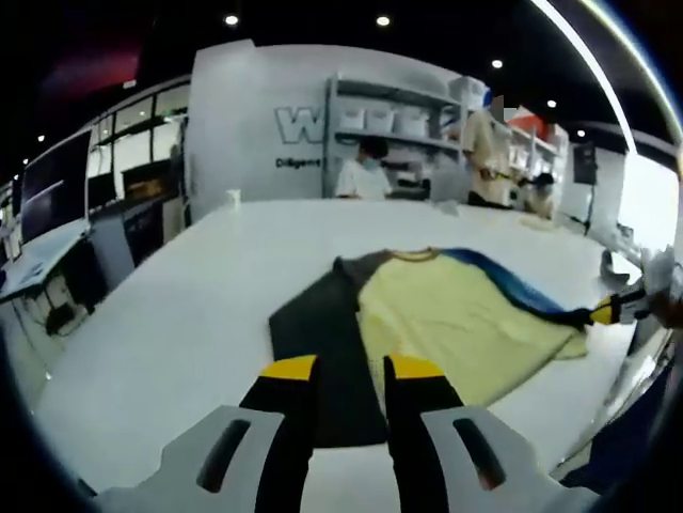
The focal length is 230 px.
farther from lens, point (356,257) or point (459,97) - point (459,97)
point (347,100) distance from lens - 91.0 inches
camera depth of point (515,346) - 8.9 inches
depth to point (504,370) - 7.7 inches
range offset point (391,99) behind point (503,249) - 69.9 inches
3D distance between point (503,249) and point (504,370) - 20.0 inches
